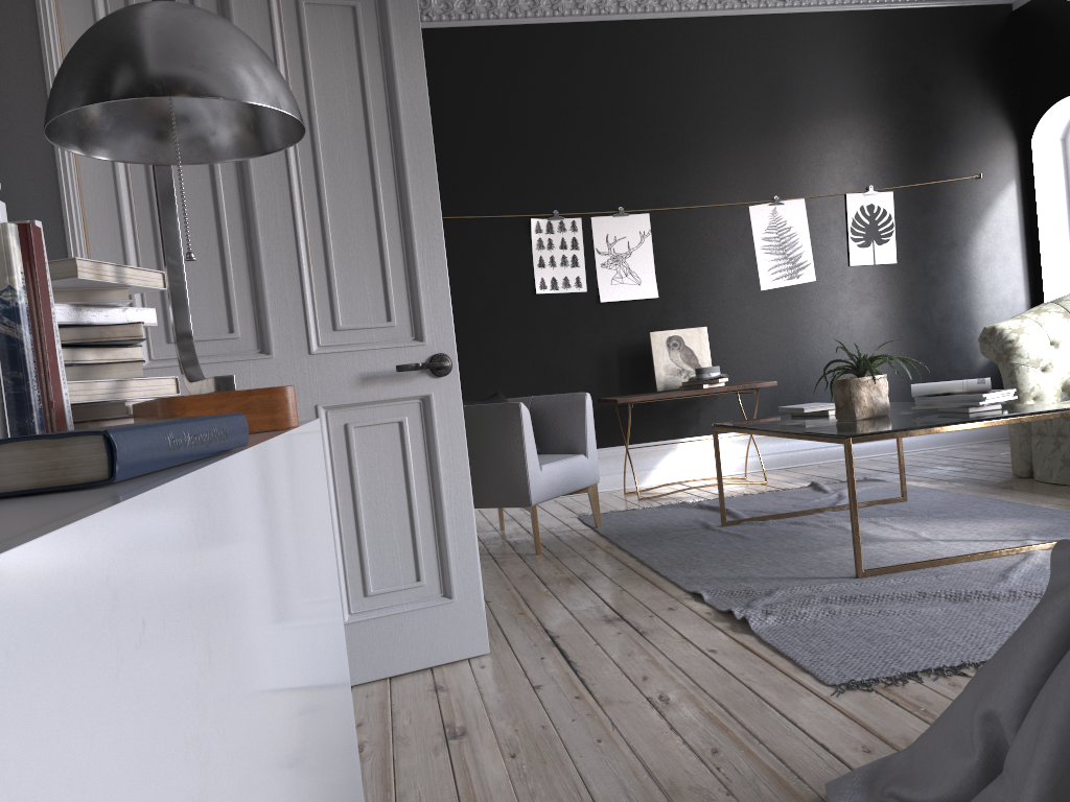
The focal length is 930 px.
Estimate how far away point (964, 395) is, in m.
4.10
